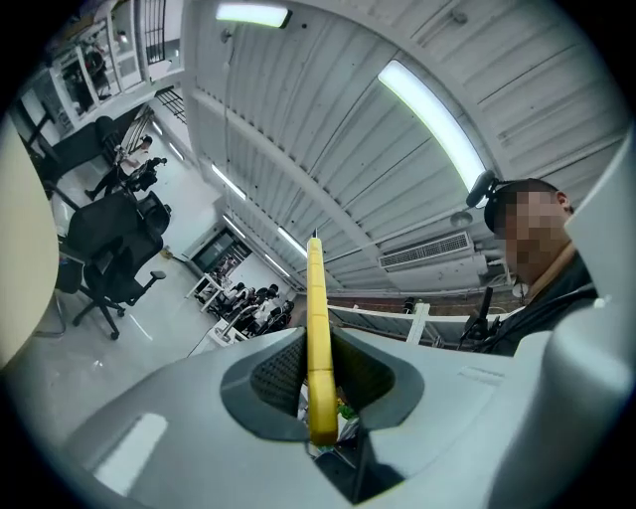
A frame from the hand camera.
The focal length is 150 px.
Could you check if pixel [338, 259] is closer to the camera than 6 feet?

no

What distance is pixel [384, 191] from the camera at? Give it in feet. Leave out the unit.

5.3

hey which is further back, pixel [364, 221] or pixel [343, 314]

pixel [343, 314]

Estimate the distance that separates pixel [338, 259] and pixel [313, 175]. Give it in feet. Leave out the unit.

6.3

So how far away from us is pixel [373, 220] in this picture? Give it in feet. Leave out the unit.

6.7

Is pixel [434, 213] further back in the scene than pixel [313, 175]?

no

